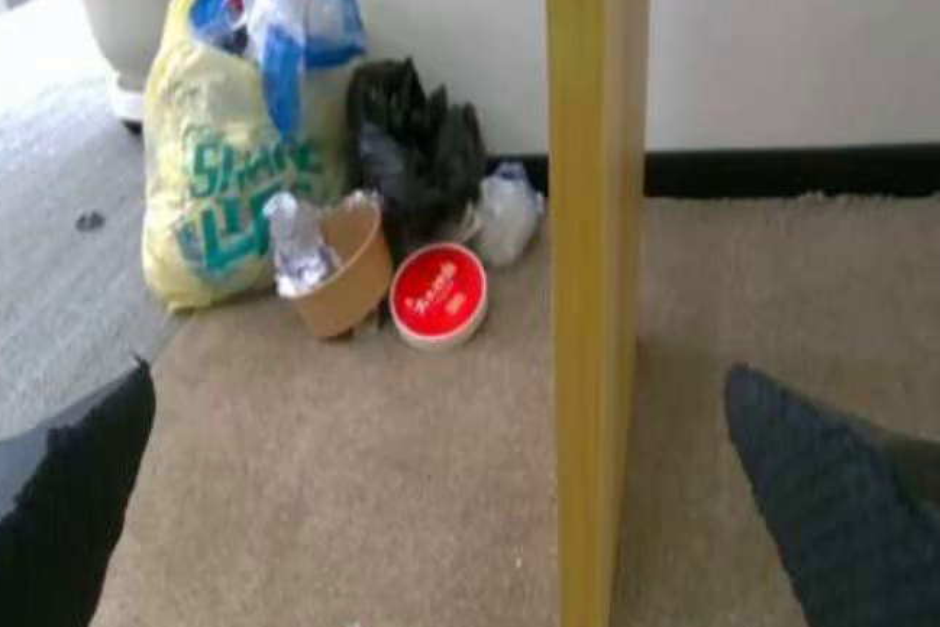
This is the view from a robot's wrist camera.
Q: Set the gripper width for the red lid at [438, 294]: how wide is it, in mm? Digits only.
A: 116
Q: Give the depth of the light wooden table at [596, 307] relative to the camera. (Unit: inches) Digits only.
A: 14
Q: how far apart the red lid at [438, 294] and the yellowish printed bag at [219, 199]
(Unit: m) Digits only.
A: 0.30
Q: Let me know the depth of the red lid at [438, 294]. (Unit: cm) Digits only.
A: 83
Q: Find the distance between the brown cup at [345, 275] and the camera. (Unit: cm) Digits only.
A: 82
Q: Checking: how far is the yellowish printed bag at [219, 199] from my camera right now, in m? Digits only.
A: 0.89
